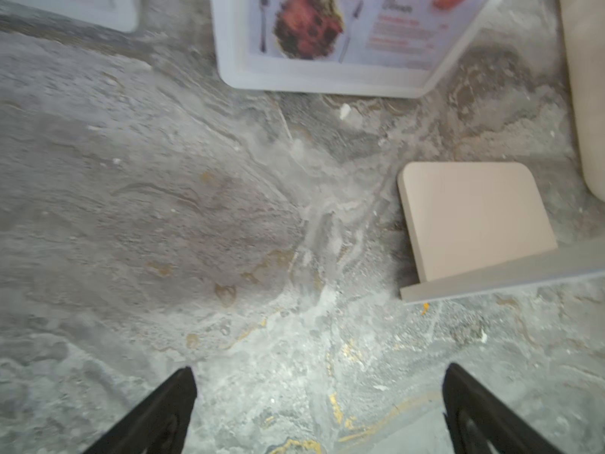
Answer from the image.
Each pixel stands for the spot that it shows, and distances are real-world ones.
How much distance lies between the spot at [402, 268] and the spot at [428, 90], point to point? Reply in plain English.
The distance of the spot at [402, 268] from the spot at [428, 90] is about 13.9 centimeters.
Next, the distance between the spot at [81, 163] and the spot at [273, 107]. Reply in plain English.
The direct distance between the spot at [81, 163] and the spot at [273, 107] works out to 12.1 centimeters.
Can you see whether the spot at [428, 90] or the spot at [81, 163] is farther from the camera? Reply in plain English.
Of the spot at [428, 90] and the spot at [81, 163], the one sitting further away is the spot at [428, 90].
Can you tell if the spot at [402, 268] is more than 50 centimeters away from the camera?
no
distance camera the spot at [273, 107]
Reply in plain English.
Measured from the camera, the spot at [273, 107] is 18.6 centimeters away.
30 centimeters: is the spot at [16, 356] farther than that from the camera?
no
At what distance from the camera does the spot at [186, 243] appear? Reply in plain English.
The photo places the spot at [186, 243] at a depth of 16.8 centimeters.
